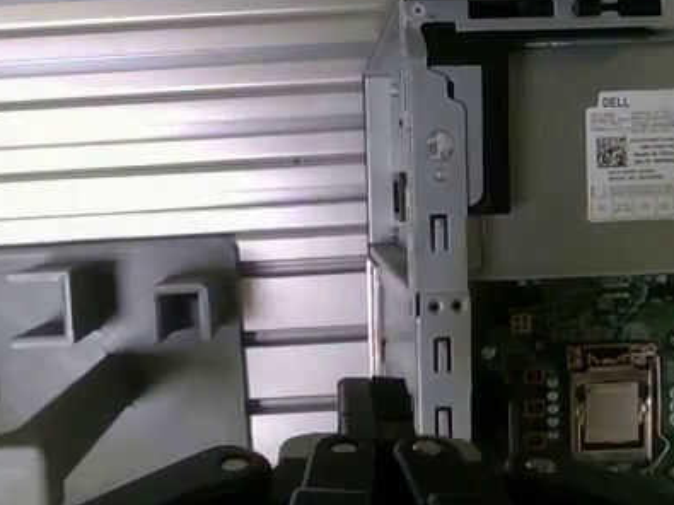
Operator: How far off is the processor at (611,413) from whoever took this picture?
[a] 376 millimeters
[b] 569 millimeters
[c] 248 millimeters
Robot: [a]
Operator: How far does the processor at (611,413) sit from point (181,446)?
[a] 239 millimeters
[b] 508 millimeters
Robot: [a]
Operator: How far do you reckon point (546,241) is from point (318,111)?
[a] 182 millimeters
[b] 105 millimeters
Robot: [a]
